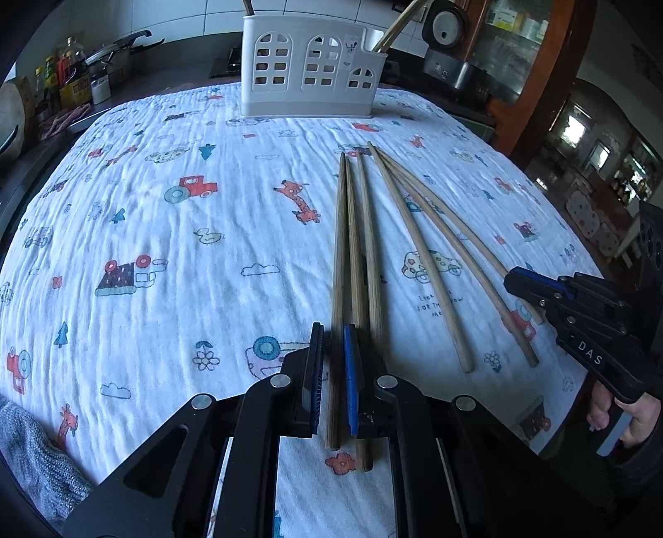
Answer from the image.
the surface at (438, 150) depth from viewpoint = 30 cm
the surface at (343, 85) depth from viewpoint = 27 cm
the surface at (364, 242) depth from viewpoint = 17 cm
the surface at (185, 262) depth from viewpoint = 14 cm
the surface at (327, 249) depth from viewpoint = 16 cm
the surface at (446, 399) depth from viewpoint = 11 cm
